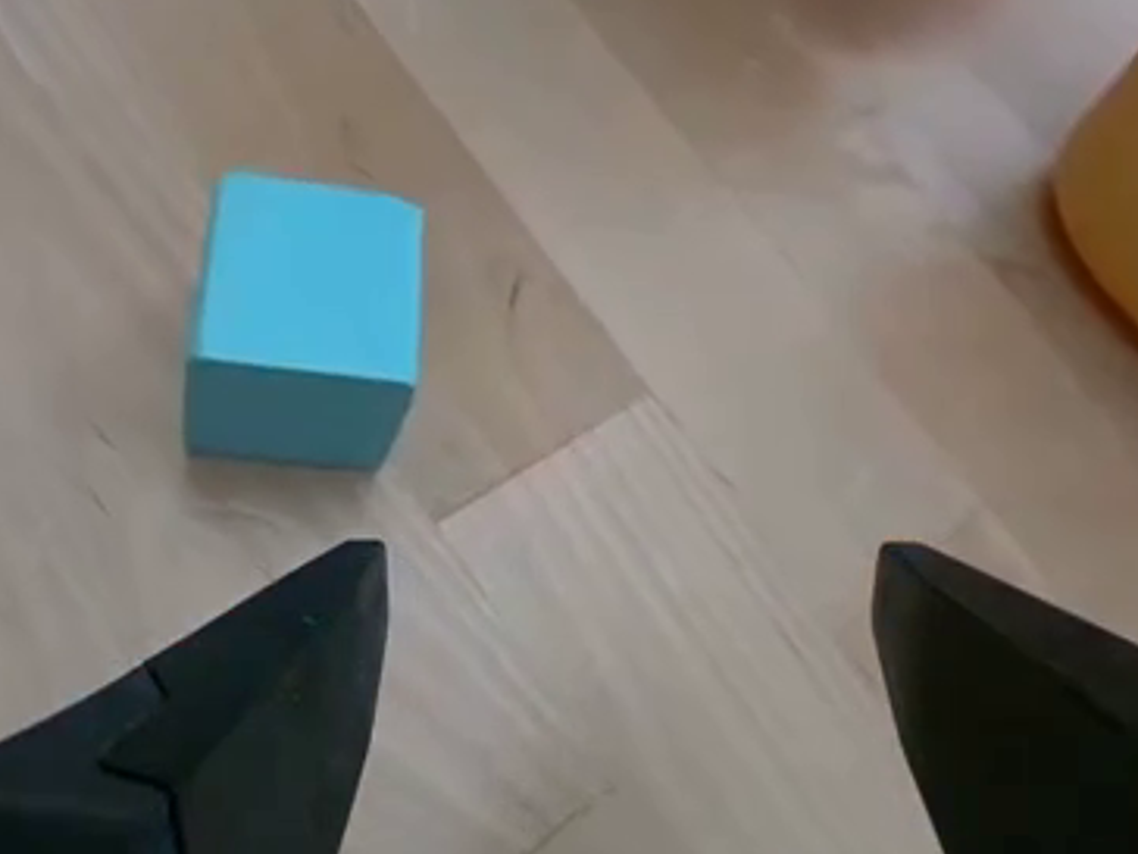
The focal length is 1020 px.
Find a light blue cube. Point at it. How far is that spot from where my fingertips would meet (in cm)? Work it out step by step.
Where the fingertips would meet: pixel (632, 576), depth ≈ 10.9 cm
Light blue cube: pixel (311, 292), depth ≈ 13.5 cm
Ahead = object depth − fingertip depth = 13.5 − 10.9 = 2.6 cm
Right of the fingertips ≈ -4.0 cm
Down from the fingertips ≈ -3.3 cm
Total distance = √(ahead² + right² + down²) = √(2.6² + (-4.0)² + (-3.3)²) = 5.8 cm
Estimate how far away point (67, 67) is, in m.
0.174
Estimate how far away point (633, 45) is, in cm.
22.0
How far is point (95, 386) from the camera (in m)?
0.150
